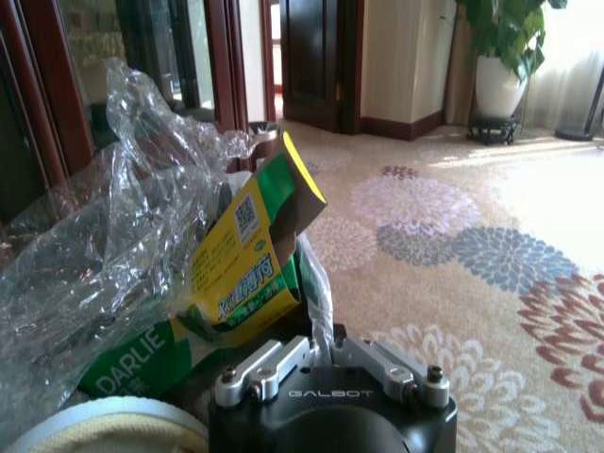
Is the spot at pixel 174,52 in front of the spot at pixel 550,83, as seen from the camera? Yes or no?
yes
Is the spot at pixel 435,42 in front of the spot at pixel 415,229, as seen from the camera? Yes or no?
no
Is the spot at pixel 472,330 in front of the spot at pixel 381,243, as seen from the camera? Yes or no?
yes
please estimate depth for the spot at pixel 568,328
roughly 773 mm
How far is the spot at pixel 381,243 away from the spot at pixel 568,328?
roughly 550 mm
